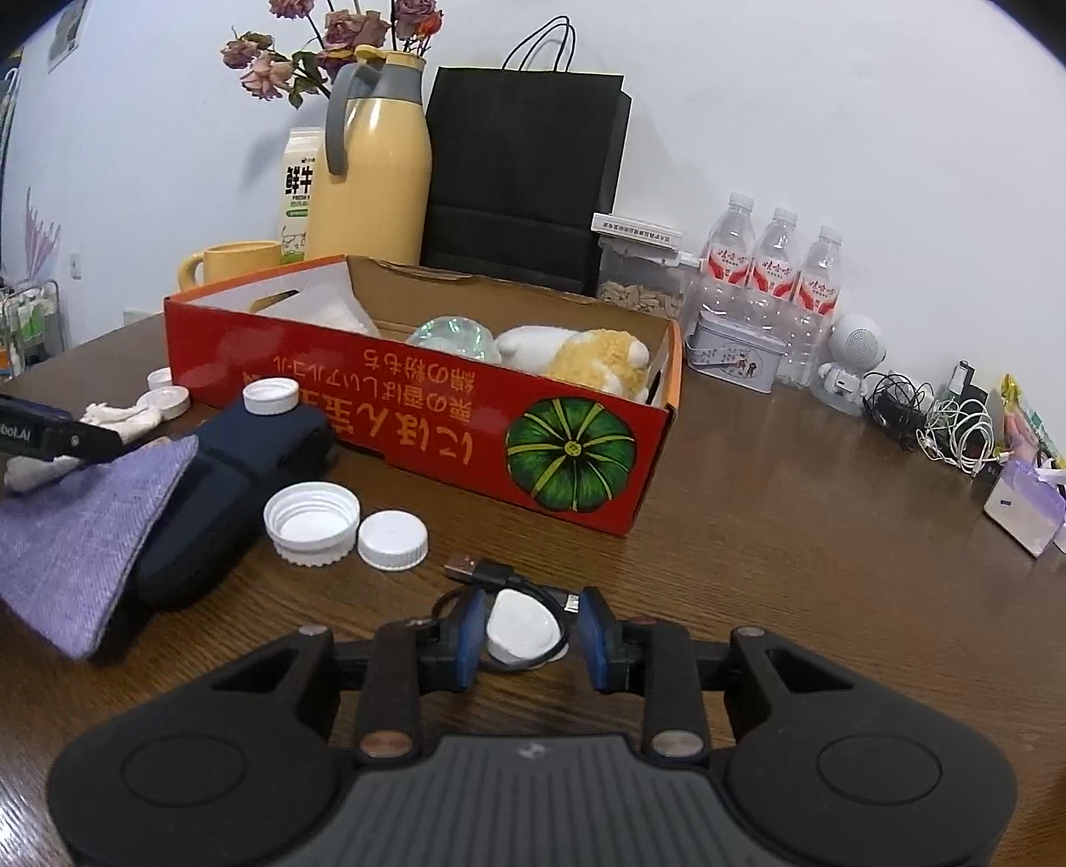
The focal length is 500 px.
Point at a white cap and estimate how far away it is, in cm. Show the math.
Pixel: (394, 540)
Opposite edges: (358, 540), (427, 540)
Span in pixels = 427 - 358 = 69 px
Real span ≈ 2.8 cm
Depth = focal length * real span / span in pixels = 500 * 2.8 / 69 = 20.3 cm
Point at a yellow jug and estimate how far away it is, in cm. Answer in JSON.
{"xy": [375, 157], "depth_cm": 40.5}
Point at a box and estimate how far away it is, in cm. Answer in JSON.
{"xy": [571, 453], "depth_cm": 22.0}
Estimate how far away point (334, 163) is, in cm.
38.8
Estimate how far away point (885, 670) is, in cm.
18.1
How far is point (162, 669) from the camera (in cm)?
12.5
